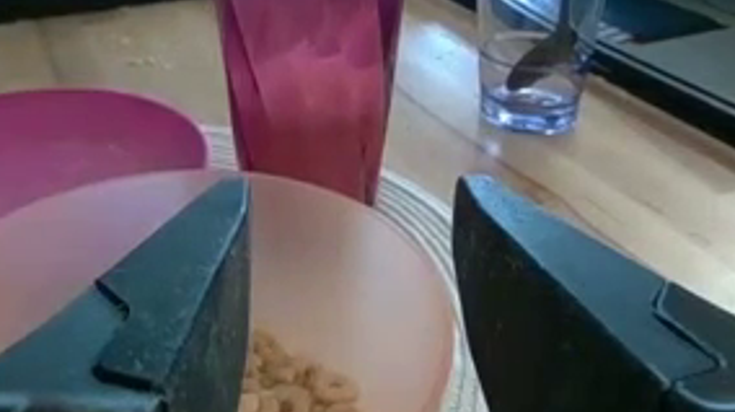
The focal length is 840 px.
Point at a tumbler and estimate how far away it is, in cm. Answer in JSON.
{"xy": [306, 40], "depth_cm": 34.0}
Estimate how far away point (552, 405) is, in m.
0.08
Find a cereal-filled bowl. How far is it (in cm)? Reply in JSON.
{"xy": [358, 330], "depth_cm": 29.1}
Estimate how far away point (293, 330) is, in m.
0.32
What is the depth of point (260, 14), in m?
0.34
